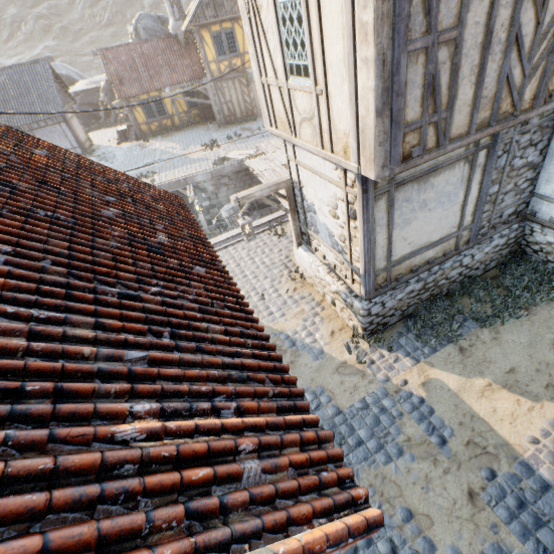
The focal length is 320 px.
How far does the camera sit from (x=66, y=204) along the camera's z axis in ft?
15.2

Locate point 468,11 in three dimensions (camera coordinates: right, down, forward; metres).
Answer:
(2.31, -3.18, 3.90)

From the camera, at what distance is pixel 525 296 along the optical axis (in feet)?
23.4

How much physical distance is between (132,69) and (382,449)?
97.0 ft

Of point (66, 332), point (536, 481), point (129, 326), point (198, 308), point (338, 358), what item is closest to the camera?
point (66, 332)

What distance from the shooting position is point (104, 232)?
4462 millimetres

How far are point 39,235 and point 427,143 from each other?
510cm

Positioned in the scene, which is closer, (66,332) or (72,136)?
(66,332)

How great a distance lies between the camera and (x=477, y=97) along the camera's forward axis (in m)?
4.58

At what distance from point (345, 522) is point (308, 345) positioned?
5397 mm

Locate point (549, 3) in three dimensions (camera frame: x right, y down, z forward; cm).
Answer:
(369, -368, 432)

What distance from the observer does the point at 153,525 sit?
1702mm

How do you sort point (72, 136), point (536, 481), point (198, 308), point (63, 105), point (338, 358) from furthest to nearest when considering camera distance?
point (72, 136) → point (63, 105) → point (338, 358) → point (536, 481) → point (198, 308)

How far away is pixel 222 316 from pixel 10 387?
7.48 feet

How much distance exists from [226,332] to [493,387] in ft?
17.8

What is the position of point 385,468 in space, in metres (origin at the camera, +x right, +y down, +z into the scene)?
(1.87, 3.28, 5.27)

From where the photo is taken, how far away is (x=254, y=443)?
2.47m

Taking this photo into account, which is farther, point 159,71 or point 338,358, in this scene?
point 159,71

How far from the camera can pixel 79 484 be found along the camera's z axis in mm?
1742

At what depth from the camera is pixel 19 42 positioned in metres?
66.7

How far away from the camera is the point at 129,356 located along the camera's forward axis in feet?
8.82

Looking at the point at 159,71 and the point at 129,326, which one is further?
the point at 159,71

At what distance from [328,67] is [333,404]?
5.80 m
